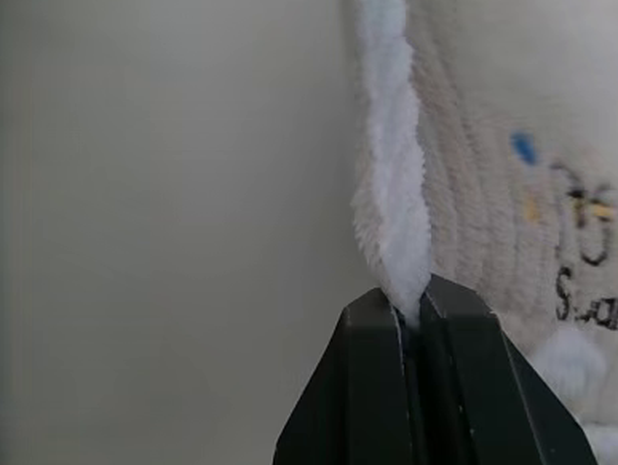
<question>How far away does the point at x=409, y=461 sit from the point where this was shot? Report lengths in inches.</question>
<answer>approximately 2.3 in</answer>
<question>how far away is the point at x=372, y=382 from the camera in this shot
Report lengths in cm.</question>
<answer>approximately 6.5 cm</answer>
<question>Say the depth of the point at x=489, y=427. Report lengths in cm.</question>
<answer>approximately 6.0 cm</answer>
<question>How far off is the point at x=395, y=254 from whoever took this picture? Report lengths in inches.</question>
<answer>approximately 3.2 in</answer>
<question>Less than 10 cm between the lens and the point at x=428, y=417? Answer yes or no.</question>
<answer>yes</answer>
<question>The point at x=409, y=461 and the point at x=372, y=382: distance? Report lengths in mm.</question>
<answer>approximately 10 mm</answer>
